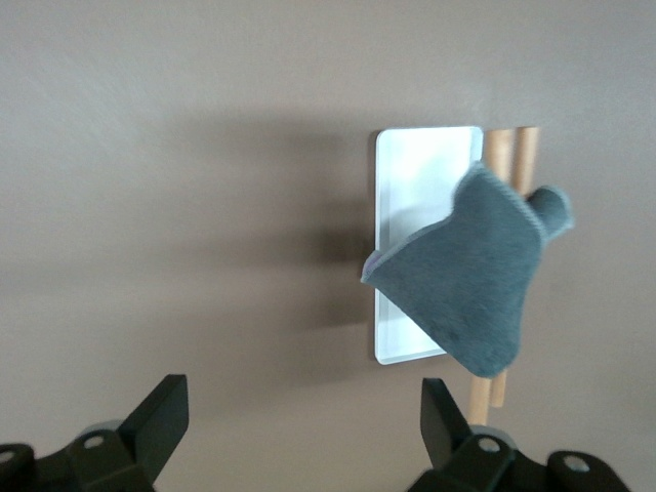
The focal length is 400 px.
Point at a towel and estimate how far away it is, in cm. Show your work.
Position in the image: (458, 276)
Opposite edges: (423, 329), (543, 186)
Size in pixels = sqrt((543 - 423)^2 + (329 - 186)^2) = 187 px
Real size: about 14.1 cm
Distance from the camera = focal length * real size / size in pixels = 400 * 14.1 / 187 = 30.2 cm
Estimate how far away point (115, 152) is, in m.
0.312
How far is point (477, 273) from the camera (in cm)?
27.4
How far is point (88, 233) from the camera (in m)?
0.324
